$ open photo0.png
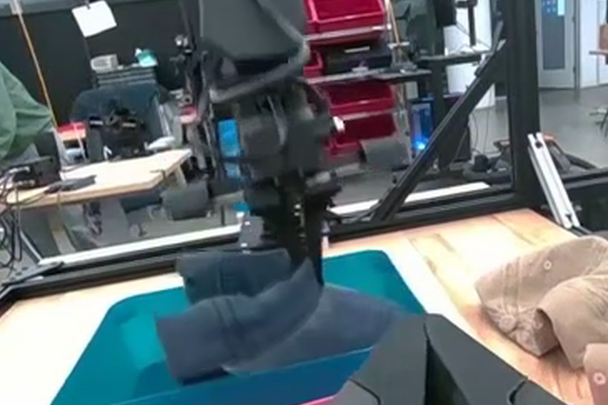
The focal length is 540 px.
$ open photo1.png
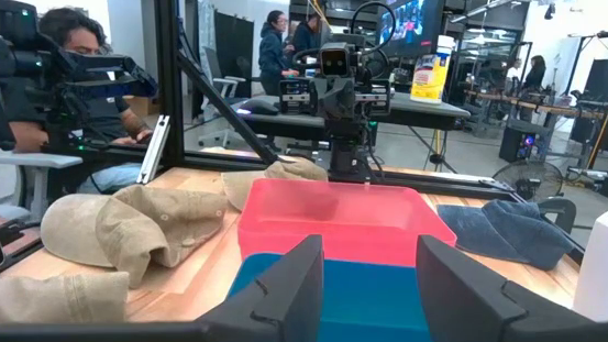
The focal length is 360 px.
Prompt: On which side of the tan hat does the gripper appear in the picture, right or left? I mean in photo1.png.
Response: Right.

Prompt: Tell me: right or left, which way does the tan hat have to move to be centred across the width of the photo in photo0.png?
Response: Left.

